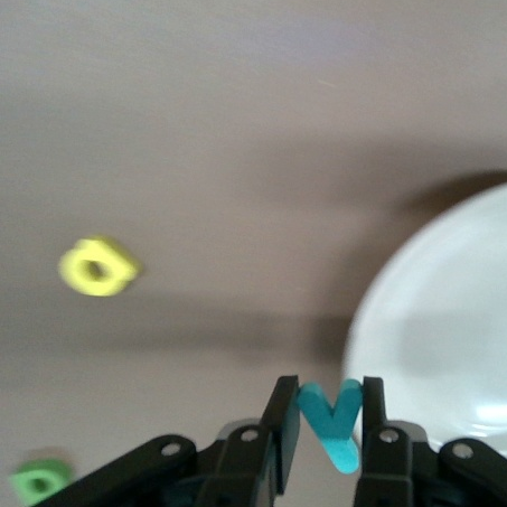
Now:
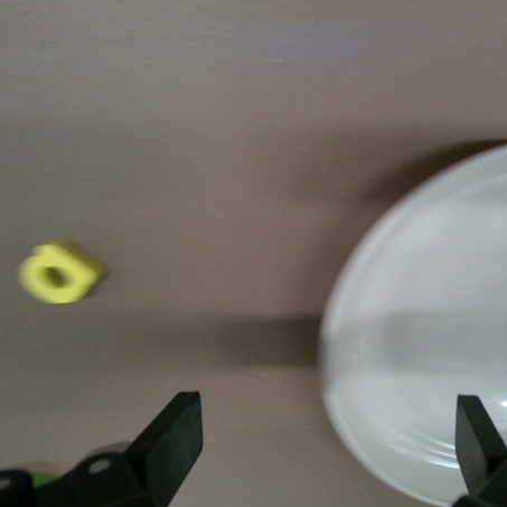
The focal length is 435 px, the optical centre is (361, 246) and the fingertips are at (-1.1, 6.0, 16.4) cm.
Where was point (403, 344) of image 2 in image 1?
[414, 346]
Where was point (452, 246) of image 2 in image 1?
[469, 263]
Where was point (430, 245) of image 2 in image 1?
[450, 260]
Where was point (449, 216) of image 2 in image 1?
[471, 236]
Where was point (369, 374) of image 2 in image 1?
[385, 371]
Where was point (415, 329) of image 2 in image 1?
[426, 334]
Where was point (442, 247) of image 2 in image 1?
[461, 263]
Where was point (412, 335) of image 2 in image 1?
[423, 339]
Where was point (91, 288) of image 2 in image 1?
[130, 283]
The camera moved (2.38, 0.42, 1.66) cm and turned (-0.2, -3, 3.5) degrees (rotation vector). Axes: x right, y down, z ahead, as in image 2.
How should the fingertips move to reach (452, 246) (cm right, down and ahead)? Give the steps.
Same point in image 1: (469, 263)
Lens distortion: small
Without the rotation = (469, 263) rotated by (0.2, 3, -3.5) degrees = (494, 254)
Shift in x = 494 − 452 = 42 px
Pixels from centre = 494 − 361 = 133 px
Depth = (focal length × move right − pixels from centre × move ahead) ÷ shift = (435 × 2.38 − 133 × 1.66) ÷ 42 = (1035.3 − 220.78) ÷ 42 = 814.52 ÷ 42 = 19.4 cm
Right of the camera = (x − centre x) × depth ÷ focal length = (452 − 361) × 19.4 ÷ 435 = 4.1 cm
Down from the camera = (y − centre y) × depth ÷ focal length = (246 − 246) × 19.4 ÷ 435 = 0.0 cm
Offset = (right, down, depth) − fingertips = (4.1, 0.0, 19.4) − (-1.1, 6.0, 16.4) = (5.2, -6.0, 3.0) cm
Is that point where the fingertips would close? no
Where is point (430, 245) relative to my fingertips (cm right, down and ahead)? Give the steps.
Same point in image 1: (450, 260)
Lens distortion: small
Without the rotation = (450, 260) rotated by (0.2, 3, -3.5) degrees = (475, 252)
Shift in x = 475 − 430 = 45 px
Pixels from centre = 475 − 361 = 114 px
Depth = (focal length × move right − pixels from centre × move ahead) ÷ shift = (435 × 2.38 − 114 × 1.66) ÷ 45 = (1035.3 − 189.24) ÷ 45 = 846.06 ÷ 45 = 18.8 cm
Right of the camera = (x − centre x) × depth ÷ focal length = (430 − 361) × 18.8 ÷ 435 = 3.0 cm
Down from the camera = (y − centre y) × depth ÷ focal length = (245 − 246) × 18.8 ÷ 435 = 0.0 cm
Offset = (right, down, depth) − fingertips = (3.0, 0.0, 18.8) − (-1.1, 6.0, 16.4) = (4.1, -6.0, 2.4) cm
Is that point where the fingertips would close? no
